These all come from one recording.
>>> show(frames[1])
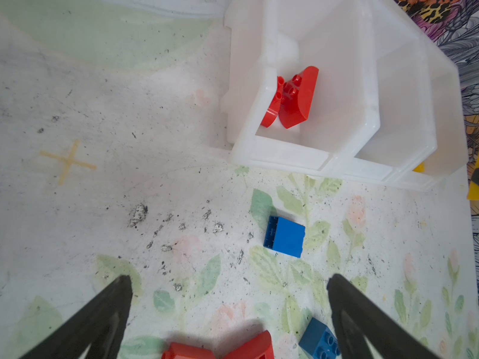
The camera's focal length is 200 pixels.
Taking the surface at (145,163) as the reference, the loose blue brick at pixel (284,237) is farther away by 2 inches.
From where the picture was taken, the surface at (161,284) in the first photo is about 6 inches away.
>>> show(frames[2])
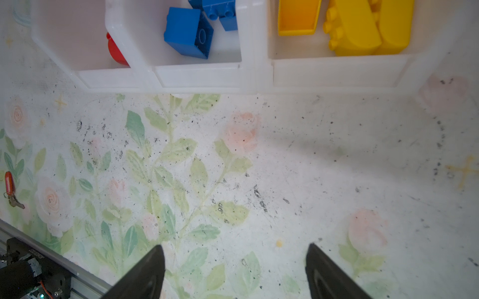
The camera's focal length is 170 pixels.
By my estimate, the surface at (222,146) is 8 inches from the camera.
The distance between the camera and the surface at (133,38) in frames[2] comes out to 6 inches.
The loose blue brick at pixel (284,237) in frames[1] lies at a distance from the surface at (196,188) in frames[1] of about 4 inches.
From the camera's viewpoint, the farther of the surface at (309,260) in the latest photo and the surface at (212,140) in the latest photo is the surface at (212,140) in the latest photo.
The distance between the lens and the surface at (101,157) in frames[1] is 6 inches.
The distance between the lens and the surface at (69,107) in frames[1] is 5 inches.
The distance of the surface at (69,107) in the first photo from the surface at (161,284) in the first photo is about 5 inches.
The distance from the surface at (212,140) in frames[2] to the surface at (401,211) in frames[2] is 8 inches.
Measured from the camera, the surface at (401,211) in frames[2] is 6 inches away.
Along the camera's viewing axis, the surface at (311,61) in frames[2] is 5 inches out.
